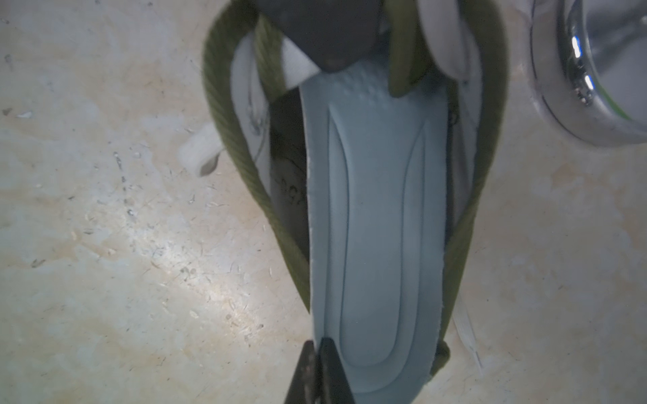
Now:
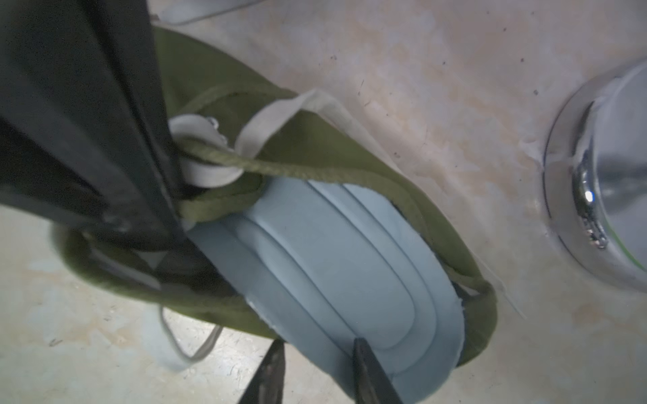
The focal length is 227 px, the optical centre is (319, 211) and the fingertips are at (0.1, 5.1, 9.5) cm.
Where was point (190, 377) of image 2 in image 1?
[188, 279]
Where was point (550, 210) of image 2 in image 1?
[536, 70]
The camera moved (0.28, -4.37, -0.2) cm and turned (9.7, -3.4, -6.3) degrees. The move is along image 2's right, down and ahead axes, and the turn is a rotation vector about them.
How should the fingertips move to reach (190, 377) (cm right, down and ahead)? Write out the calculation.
Same point in image 1: (188, 279)
Lens distortion: small, but non-square pixels can throw off triangulation
Estimated depth ≈ 14.5 cm
Right of the camera ≈ -8.3 cm
Down from the camera ≈ 9.9 cm
Offset = (right, down, depth) − fingertips = (-8.3, 9.9, 14.5) − (0.1, 5.1, 9.5) = (-8.4, 4.8, 5.0) cm
Between the fingers? no
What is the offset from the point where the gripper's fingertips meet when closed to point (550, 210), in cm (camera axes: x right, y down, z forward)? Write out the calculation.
Same point in image 1: (536, 70)
Lens distortion: small, but non-square pixels can throw off triangulation
Estimated depth ≈ 15.4 cm
Right of the camera = (x − centre x) × depth / focal length = (550 − 319) × 15.4 / 227 = 15.7 cm
Down from the camera = (y − centre y) × depth / focal length = (210 − 211) × 15.4 / 227 = -0.1 cm
Offset = (right, down, depth) − fingertips = (15.7, -0.1, 15.4) − (0.1, 5.1, 9.5) = (15.6, -5.2, 5.9) cm
Between the fingers? no
